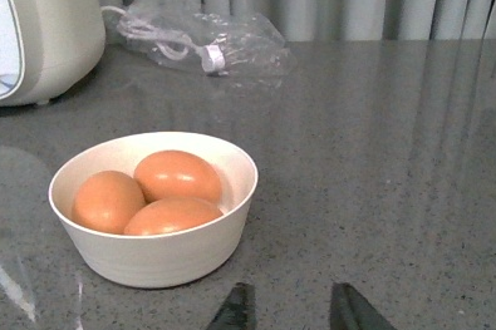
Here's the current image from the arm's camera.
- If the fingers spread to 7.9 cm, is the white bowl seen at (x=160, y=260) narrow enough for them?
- No.
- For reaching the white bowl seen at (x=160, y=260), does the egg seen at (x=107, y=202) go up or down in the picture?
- Down.
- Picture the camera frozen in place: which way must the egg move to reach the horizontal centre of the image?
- Right.
